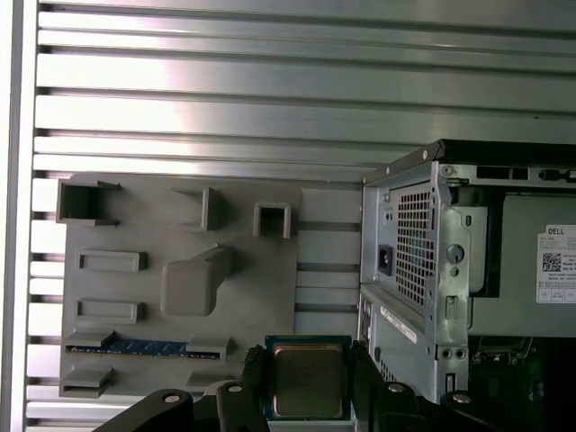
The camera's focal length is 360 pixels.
Query: The spot at column 413, row 365 vs the spot at column 515, row 18, which is nearer the lens? Answer in a sentence.
Result: In this photo, of the spot at column 413, row 365 and the spot at column 515, row 18, the one closer to the camera is the spot at column 413, row 365.
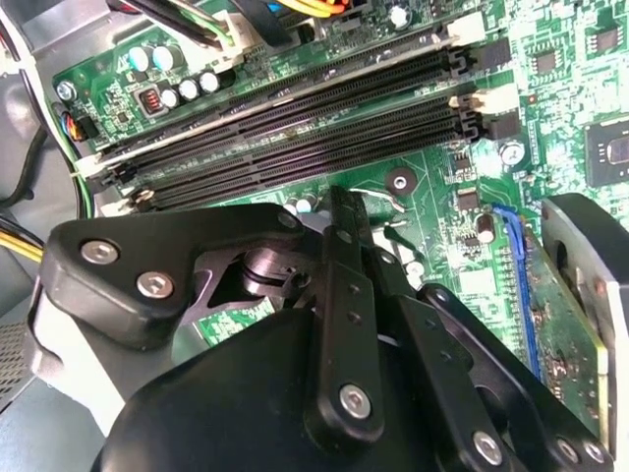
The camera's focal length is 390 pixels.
Query: The spot at column 515, row 68 vs the spot at column 81, row 346, which is nearer the lens? Answer in a sentence.
Result: In this photo, of the spot at column 515, row 68 and the spot at column 81, row 346, the one closer to the camera is the spot at column 81, row 346.
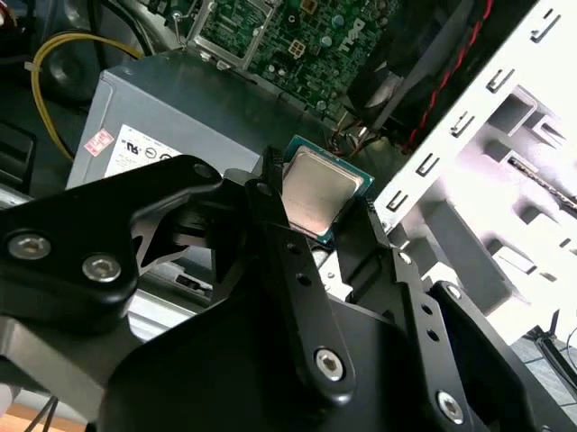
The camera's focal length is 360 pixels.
Query: The spot at column 261, row 100 vs the spot at column 44, row 316, which is nearer the lens? Answer in a sentence.
Result: In this photo, of the spot at column 261, row 100 and the spot at column 44, row 316, the one closer to the camera is the spot at column 44, row 316.
